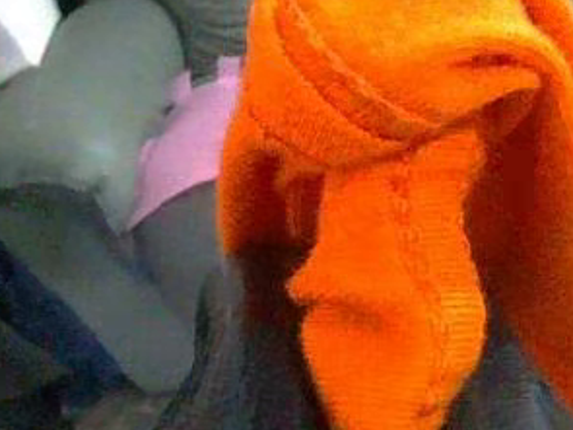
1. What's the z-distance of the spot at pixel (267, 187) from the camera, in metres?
0.081 m
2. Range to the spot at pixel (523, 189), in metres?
0.077 m
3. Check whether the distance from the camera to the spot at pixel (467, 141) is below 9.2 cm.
Yes
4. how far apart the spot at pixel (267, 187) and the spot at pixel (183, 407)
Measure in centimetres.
2.5 cm
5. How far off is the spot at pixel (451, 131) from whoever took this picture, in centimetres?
6.6 cm
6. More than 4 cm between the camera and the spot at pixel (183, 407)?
Yes
